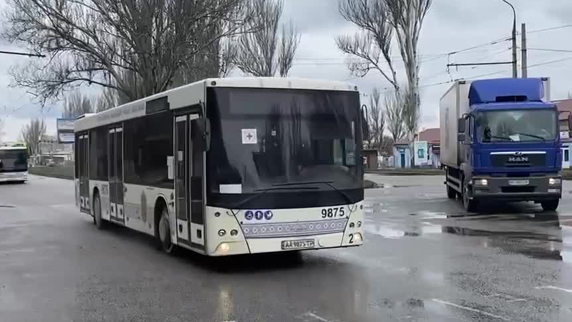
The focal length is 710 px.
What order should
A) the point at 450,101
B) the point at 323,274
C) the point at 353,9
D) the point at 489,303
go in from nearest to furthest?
the point at 489,303 → the point at 323,274 → the point at 450,101 → the point at 353,9

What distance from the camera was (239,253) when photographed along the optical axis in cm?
1012

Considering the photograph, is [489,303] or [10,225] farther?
[10,225]

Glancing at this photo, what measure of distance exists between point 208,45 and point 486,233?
20.8 meters

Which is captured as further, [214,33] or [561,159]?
[214,33]

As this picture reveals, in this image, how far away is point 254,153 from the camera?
10.3 m

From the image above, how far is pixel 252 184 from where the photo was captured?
10230 millimetres

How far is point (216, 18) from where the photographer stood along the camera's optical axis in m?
32.1

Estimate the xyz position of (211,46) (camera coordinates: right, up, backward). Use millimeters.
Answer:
(-3556, 5454, -34055)

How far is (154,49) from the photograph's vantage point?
32.1m

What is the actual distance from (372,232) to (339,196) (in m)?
5.06

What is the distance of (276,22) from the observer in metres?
50.2

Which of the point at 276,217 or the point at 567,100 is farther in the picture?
the point at 567,100

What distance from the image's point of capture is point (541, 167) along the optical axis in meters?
18.3

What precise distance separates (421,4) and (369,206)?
28462mm

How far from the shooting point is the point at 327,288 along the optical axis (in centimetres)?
898

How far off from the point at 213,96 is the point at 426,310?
4598 mm

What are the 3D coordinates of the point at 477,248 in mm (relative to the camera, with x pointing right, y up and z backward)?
(3413, -1553, -12388)

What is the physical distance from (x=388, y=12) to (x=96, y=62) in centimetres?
2294

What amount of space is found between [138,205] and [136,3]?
61.4ft

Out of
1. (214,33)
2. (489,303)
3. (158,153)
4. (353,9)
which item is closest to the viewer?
(489,303)

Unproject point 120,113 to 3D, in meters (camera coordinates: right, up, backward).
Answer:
(-3.58, 1.03, -15.47)

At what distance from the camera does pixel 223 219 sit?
1012 cm
